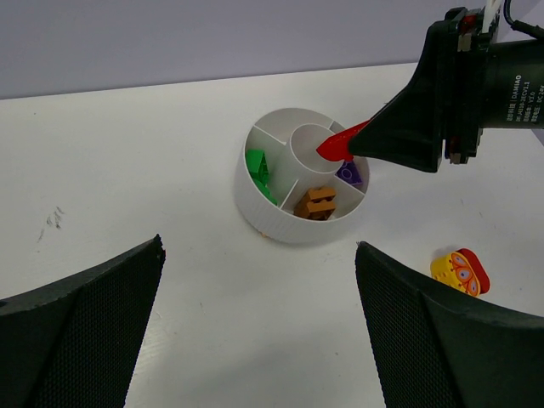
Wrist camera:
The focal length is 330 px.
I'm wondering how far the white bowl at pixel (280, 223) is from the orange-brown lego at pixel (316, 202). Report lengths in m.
0.046 m.

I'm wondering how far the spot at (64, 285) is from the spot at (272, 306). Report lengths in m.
0.312 m.

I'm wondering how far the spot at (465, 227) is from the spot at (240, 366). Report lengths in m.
0.400 m.

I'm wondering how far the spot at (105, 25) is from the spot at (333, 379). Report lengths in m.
0.473 m.

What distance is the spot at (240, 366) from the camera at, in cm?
34.8 cm.

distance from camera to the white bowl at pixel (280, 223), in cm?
35.4 cm.

